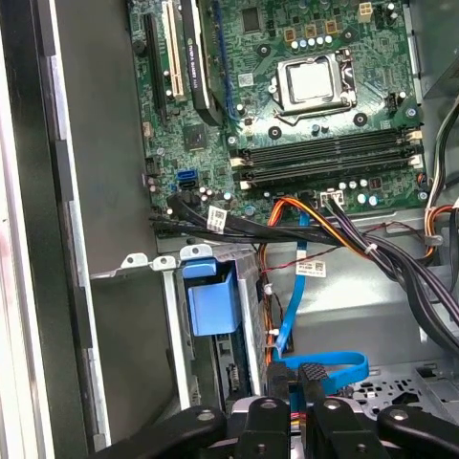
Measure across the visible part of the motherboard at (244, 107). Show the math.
Real size ≈ 24.6 cm
Edges: (142, 116), (415, 92)
Size in pixels = sqrt((415 - 142)^2 + (116 - 92)^2) = 274 px
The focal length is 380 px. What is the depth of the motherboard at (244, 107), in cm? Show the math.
Depth = focal length * real size / size in pixels = 380 * 24.6 / 274 = 34.1 cm
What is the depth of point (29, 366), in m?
0.38
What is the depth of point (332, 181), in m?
0.33
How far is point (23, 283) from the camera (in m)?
0.38
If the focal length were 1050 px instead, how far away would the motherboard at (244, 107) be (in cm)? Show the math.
Depth = focal length * real size / size in pixels = 1050 * 24.6 / 274 = 94.3 cm
